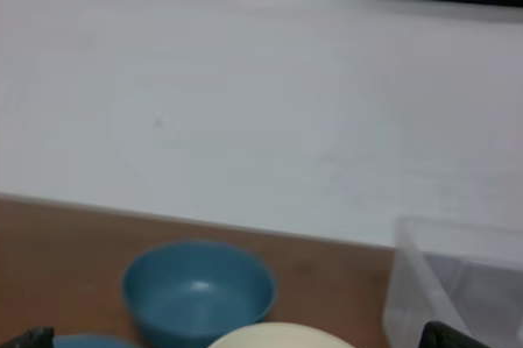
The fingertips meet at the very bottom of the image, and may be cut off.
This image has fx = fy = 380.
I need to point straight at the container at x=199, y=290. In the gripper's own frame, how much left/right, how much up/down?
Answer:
Left 0.039 meters, down 0.237 meters.
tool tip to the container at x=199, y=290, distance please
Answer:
Approximately 0.404 meters.
